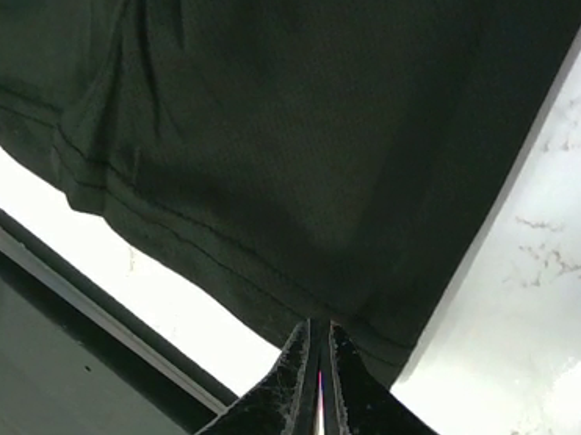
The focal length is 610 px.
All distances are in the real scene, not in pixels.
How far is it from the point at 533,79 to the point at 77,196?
12.5 cm

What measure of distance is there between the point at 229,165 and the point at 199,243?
0.080 feet

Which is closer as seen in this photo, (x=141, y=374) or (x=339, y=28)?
(x=339, y=28)

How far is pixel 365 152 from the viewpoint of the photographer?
0.495 feet

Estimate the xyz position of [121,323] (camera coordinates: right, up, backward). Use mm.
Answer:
(-63, -40, -231)

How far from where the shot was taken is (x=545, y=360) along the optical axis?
0.148m

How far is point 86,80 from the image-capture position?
0.628 feet

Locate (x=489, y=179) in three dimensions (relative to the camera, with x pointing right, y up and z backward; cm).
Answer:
(4.7, 0.9, -14.1)

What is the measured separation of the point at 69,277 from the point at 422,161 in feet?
0.505

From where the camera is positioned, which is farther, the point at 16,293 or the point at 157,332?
the point at 16,293

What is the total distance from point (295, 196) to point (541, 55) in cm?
6.9

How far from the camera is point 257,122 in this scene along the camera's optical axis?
0.525 feet

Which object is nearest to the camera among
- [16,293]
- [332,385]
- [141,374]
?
[332,385]

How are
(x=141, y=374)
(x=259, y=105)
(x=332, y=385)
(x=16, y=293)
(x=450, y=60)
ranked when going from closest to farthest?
(x=332, y=385)
(x=450, y=60)
(x=259, y=105)
(x=141, y=374)
(x=16, y=293)

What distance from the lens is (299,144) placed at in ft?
0.519

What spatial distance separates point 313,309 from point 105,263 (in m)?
0.095

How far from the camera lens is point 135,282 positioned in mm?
220

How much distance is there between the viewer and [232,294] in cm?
17.5

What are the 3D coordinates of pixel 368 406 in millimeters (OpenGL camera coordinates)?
(12, -29, -91)

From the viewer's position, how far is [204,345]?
210mm

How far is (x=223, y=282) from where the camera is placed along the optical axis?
17.5 centimetres

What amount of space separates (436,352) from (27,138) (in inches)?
6.09

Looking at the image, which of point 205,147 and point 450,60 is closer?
point 450,60
